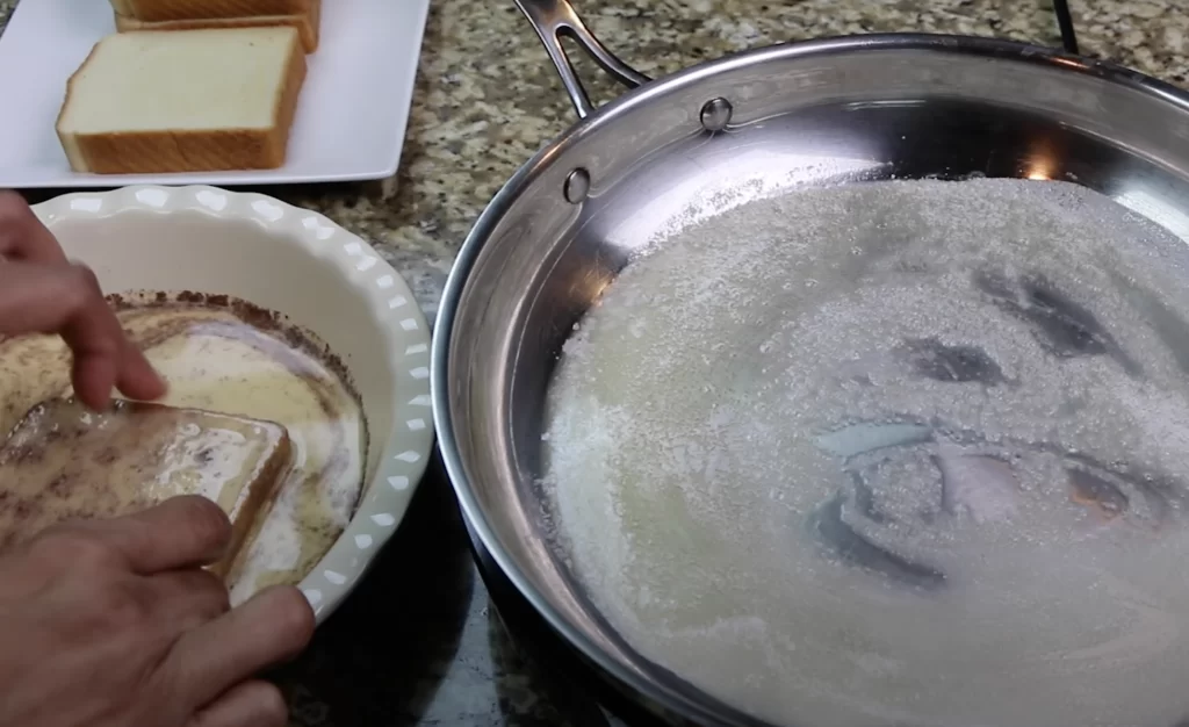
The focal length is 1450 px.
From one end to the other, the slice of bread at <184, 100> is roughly 0.131 metres.
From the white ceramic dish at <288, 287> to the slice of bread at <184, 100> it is 0.153 metres.
